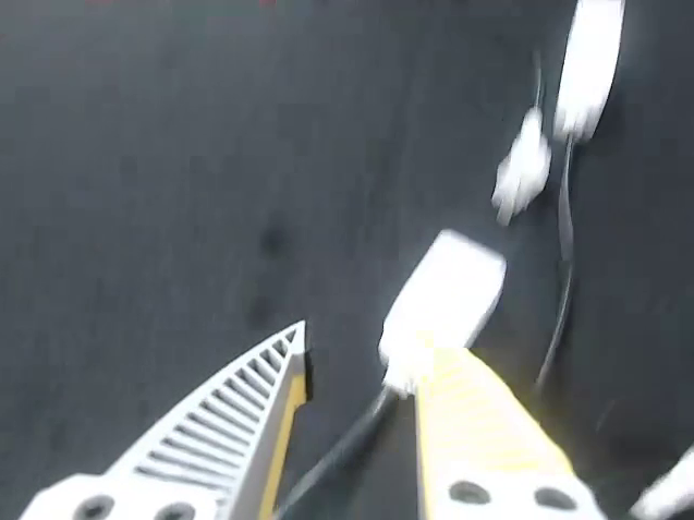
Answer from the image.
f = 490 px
Operator: Could you estimate how far the white block-shaped plug seen at x=445, y=294 is from the camera (m)? Answer in a sentence.
Robot: The white block-shaped plug seen at x=445, y=294 sits about 0.199 metres away.
Operator: The surface at x=642, y=313 or the surface at x=387, y=89: which one is farther away from the camera? Answer in a sentence.
Robot: The surface at x=387, y=89 is more distant.
Operator: Estimate the camera's range to the surface at x=583, y=286. In m, please. Tell me briefly.
Robot: Roughly 0.217 metres from the viewpoint.
